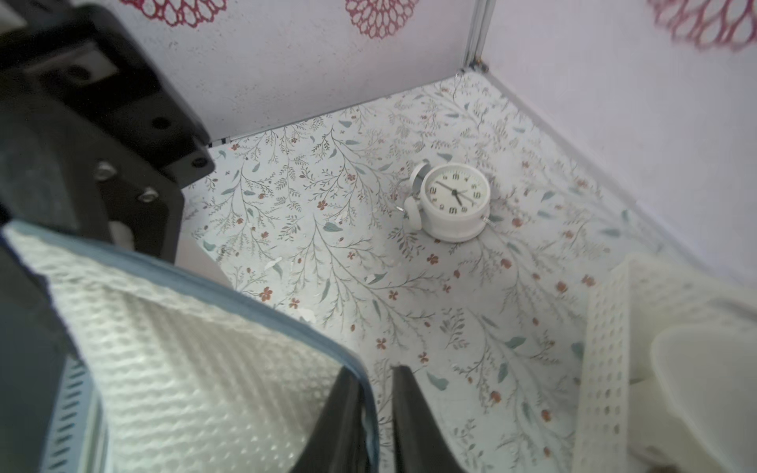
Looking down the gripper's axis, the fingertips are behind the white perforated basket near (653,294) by 7.5 inches.
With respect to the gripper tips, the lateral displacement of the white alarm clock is 4.5 inches right.
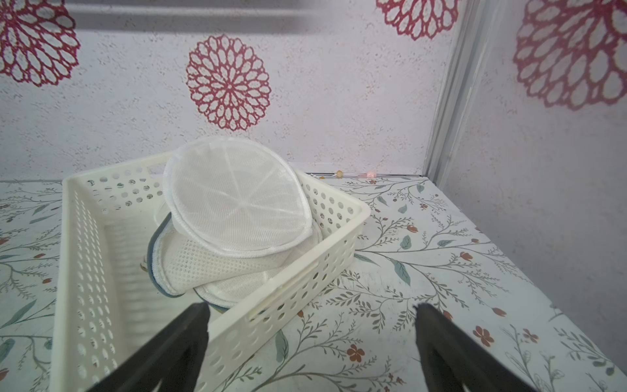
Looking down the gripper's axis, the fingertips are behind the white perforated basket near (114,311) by 3.2 inches.
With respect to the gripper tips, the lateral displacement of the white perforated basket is 7.8 inches left.
